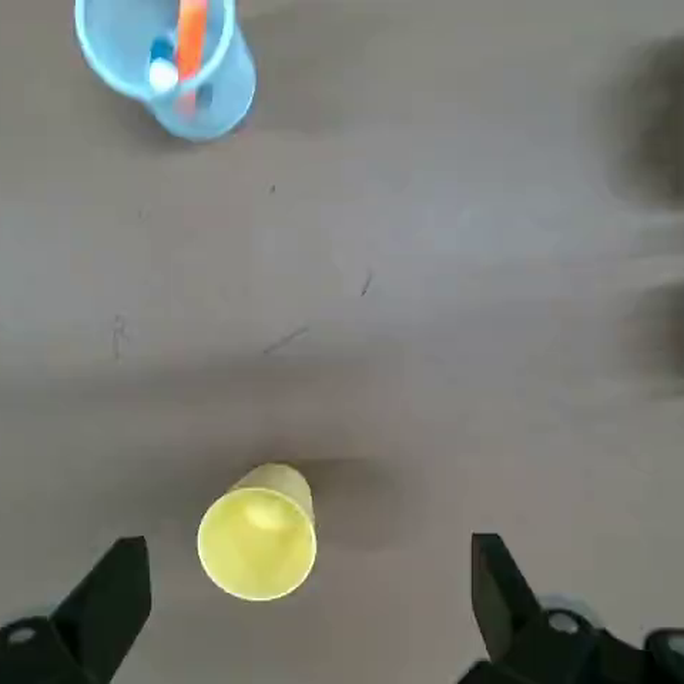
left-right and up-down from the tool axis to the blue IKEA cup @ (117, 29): Left by 13.0cm, then up by 22.4cm.
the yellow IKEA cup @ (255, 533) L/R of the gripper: Left.
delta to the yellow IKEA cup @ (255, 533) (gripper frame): Left by 5.9cm, then down by 11.4cm, then forward by 24.0cm.
